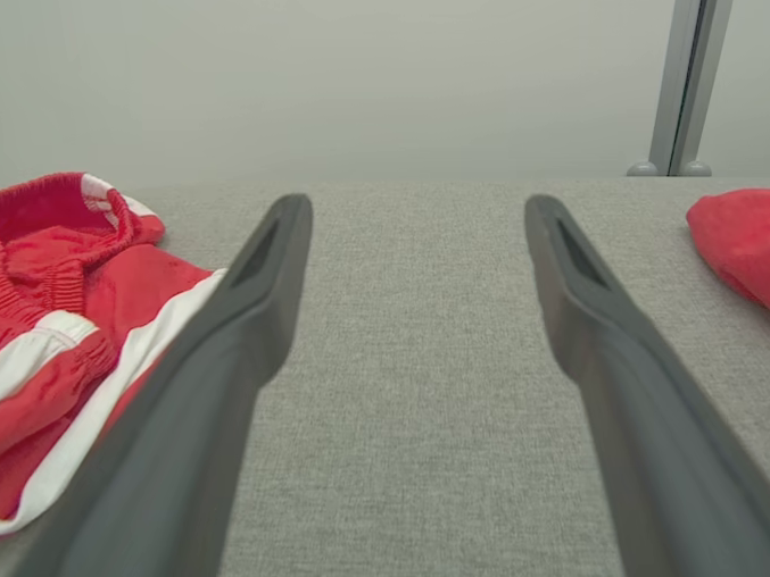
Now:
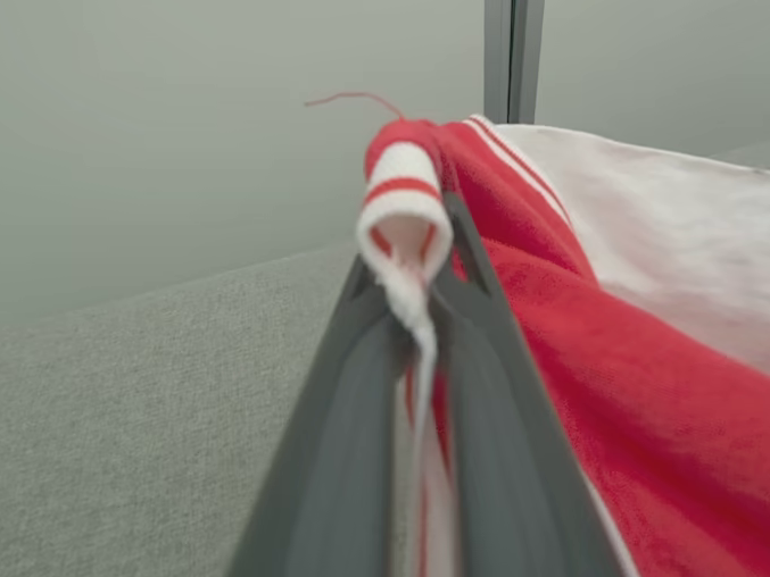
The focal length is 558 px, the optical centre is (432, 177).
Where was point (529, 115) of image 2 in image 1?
[692, 143]
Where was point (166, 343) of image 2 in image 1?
[424, 194]
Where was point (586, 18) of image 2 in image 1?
[756, 67]
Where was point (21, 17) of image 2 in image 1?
[342, 8]
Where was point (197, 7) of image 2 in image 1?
[454, 17]
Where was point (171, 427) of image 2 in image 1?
[431, 223]
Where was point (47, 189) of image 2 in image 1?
[322, 129]
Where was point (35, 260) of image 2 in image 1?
[298, 181]
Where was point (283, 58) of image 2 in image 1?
[504, 62]
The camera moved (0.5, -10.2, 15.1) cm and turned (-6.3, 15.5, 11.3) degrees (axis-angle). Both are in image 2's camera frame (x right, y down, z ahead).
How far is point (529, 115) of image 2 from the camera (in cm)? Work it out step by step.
Same point in image 1: (692, 143)
Lens distortion: small
With the camera's turn undone = (692, 143) rotated by (6.3, -15.5, -11.3) degrees = (512, 53)
Disparity in y = 53 - 115 = -62 px
Pixels from centre = 53 - 177 = -124 px
Depth = (focal length × move down - pixels from centre × move ahead) / disparity = (558 × (-10.2) - (-124) × 15.1) / (-62) = (-5691.6 - (-1872.4)) / (-62) = -3819.2 / (-62) = 61.6 cm
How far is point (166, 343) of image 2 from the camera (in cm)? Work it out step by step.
Same point in image 1: (424, 194)
Lens distortion: small
With the camera's turn undone = (424, 194) rotated by (6.3, -15.5, -11.3) degrees = (267, 149)
Disparity in y = 149 - 343 = -194 px
Pixels from centre = 149 - 177 = -28 px
Depth = (focal length × move down - pixels from centre × move ahead) / disparity = (558 × (-10.2) - (-28) × 15.1) / (-194) = (-5691.6 - (-422.8)) / (-194) = -5268.8 / (-194) = 27.2 cm
